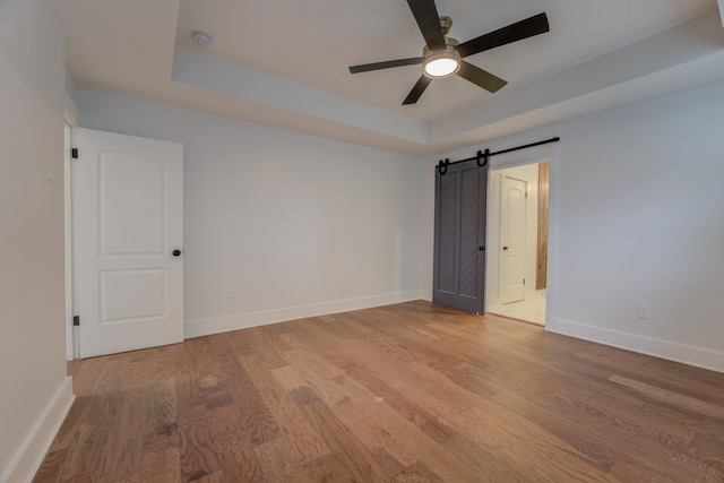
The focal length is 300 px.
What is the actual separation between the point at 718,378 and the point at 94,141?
551cm

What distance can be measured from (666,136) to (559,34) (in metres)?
1.44

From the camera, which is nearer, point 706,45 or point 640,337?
point 706,45

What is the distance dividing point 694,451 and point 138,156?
443 cm

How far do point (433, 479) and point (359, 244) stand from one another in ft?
10.8

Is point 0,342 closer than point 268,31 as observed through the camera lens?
Yes

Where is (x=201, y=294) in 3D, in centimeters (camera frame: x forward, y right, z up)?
(331, -174, -58)

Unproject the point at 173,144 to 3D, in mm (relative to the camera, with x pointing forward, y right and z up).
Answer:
(2965, -1837, 949)

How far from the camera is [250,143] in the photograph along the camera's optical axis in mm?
3539

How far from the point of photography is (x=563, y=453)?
1.57 metres

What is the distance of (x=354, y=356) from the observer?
2766 mm

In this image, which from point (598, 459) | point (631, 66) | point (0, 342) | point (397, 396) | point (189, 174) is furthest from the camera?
point (189, 174)

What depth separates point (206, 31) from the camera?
2.37m

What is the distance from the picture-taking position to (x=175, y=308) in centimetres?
302

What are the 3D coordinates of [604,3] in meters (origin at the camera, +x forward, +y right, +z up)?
(2.07, 1.66, 1.62)

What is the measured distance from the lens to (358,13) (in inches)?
85.1

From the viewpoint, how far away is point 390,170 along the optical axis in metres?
4.77

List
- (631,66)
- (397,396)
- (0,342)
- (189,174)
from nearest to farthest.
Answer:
(0,342) → (397,396) → (631,66) → (189,174)

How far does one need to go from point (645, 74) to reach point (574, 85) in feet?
1.65

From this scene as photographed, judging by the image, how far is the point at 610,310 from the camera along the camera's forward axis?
311 centimetres

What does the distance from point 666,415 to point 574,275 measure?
1689 millimetres

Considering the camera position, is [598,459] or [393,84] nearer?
[598,459]

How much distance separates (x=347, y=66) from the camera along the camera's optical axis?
2.85 metres
